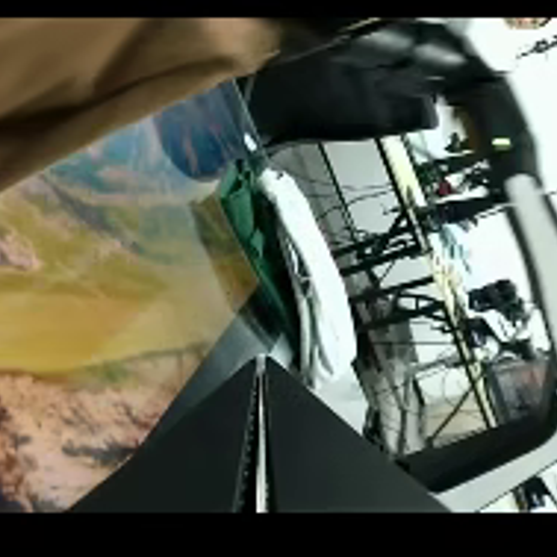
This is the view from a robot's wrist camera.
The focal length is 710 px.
What's the depth of the spot at pixel (452,316) in this frame in centimeters? Just the number.

272.2

Which one's further back, the spot at pixel (98,302) or the spot at pixel (296,246)?

spot at pixel (296,246)

depth of the spot at pixel (284,287)
Give it in centimeters. Just the number.

101.5

Checking: how far is the spot at pixel (313,234) from my camera right now in centimeters? Just the number.

104.2

